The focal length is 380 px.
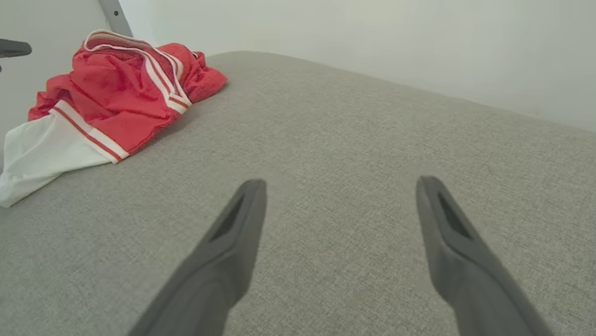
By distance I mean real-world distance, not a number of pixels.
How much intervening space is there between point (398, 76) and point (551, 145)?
35.5 cm

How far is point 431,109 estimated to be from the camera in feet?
1.211

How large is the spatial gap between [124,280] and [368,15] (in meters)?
0.518

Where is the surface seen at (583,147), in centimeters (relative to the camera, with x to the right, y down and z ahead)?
(23.5, -1.7, 27.6)

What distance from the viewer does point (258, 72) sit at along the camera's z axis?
518 mm

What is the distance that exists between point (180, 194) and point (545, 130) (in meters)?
0.318

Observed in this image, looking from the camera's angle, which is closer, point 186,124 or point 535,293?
point 535,293

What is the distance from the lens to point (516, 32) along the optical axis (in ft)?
1.453

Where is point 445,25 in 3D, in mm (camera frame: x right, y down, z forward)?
(208, -203, 509)

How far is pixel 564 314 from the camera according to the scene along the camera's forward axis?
16.7cm

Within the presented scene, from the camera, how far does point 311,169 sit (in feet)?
0.996

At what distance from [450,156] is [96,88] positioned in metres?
0.375

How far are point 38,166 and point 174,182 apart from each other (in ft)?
0.552

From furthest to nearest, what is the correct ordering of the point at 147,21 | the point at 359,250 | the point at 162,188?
the point at 147,21 > the point at 162,188 > the point at 359,250

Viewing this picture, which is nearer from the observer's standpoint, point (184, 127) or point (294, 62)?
point (184, 127)

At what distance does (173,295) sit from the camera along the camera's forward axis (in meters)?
0.074

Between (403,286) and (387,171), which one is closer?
(403,286)

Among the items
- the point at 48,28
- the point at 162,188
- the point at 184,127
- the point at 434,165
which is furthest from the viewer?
the point at 48,28

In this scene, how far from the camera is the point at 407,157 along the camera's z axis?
0.295 meters

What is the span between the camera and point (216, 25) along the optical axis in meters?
0.926

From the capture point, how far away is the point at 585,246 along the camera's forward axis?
7.65 inches

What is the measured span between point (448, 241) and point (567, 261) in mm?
164

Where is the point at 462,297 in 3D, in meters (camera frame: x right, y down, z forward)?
(0.034, 0.027, 0.073)
